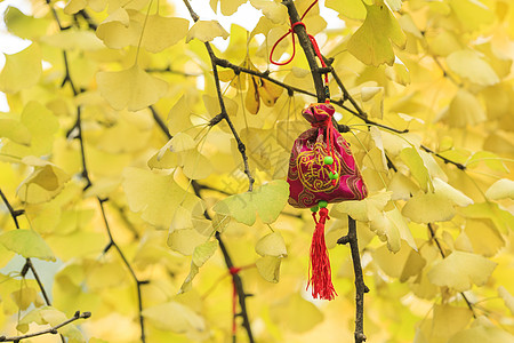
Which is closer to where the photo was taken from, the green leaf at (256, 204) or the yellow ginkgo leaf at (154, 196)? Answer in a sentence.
I'd say the green leaf.
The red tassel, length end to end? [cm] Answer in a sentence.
I'd guess 8.3 centimeters.
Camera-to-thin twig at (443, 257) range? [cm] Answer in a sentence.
It's roughly 103.4 centimeters from the lens.
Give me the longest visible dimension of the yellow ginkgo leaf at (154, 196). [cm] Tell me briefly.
7.1 centimeters.
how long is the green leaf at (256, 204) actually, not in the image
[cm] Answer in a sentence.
It's 6.0 centimeters long.
